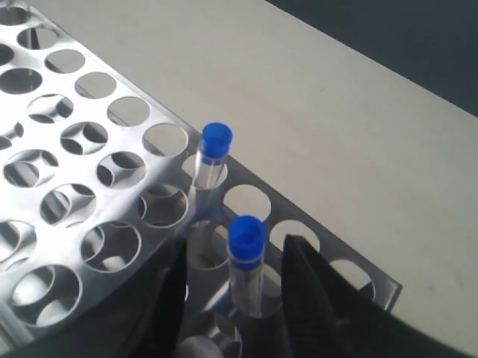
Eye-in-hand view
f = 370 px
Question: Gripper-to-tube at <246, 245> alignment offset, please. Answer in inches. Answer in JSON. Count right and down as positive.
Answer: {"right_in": 0.1, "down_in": -0.3}

